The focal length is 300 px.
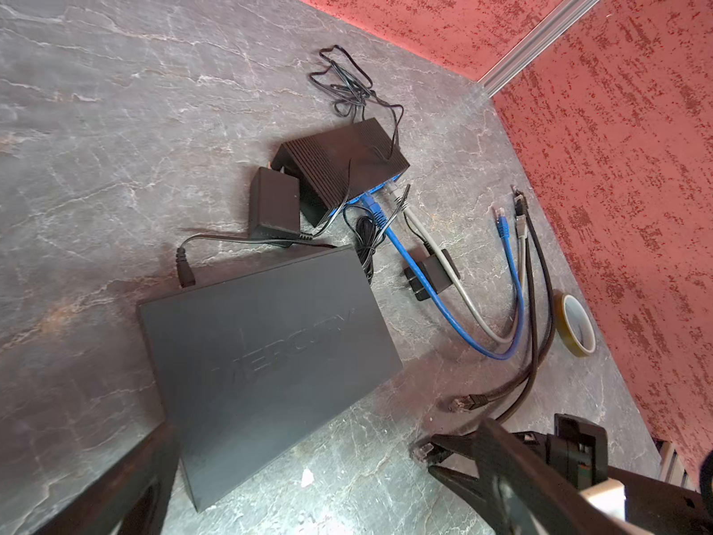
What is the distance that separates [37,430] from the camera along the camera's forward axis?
12.7cm

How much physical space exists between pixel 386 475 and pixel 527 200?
1.740 feet

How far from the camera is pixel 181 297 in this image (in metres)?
0.161

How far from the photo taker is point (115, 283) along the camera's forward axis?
0.539 feet

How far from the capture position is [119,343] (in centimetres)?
15.6

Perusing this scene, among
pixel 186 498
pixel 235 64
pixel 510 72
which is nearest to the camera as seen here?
pixel 186 498

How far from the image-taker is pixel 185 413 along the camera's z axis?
0.475ft

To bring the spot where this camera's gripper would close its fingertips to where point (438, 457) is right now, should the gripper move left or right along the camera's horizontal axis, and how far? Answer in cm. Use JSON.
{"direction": "right", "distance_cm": 7.5}

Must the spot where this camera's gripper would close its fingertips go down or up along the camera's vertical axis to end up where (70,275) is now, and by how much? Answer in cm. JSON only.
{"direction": "up", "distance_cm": 4.6}

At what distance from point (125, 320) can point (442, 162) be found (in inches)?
16.84

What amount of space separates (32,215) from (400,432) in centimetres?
28.3

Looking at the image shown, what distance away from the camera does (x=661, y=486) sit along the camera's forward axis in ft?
0.687

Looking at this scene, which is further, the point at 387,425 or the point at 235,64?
the point at 235,64

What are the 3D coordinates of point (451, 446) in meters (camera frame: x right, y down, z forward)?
(0.071, 0.128, 0.241)

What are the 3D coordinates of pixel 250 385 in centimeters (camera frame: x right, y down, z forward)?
(-6.1, 6.3, 16.8)

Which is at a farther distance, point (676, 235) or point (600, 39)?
point (600, 39)

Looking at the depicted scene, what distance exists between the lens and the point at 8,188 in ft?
0.485

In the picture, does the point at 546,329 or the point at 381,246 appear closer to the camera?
the point at 381,246

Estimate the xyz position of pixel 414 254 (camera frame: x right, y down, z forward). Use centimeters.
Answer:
(6.2, -1.4, 34.3)

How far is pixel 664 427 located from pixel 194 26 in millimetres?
891

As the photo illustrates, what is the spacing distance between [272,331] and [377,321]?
8.9cm

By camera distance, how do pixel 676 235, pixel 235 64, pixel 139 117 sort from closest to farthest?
pixel 139 117 < pixel 235 64 < pixel 676 235

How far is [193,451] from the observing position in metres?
0.142

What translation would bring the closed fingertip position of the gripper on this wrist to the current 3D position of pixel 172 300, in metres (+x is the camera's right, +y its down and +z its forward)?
(-0.092, -0.033, 0.064)

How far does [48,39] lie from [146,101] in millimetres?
65

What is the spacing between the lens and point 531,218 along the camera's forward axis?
1.880 ft

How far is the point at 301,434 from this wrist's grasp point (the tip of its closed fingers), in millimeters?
96
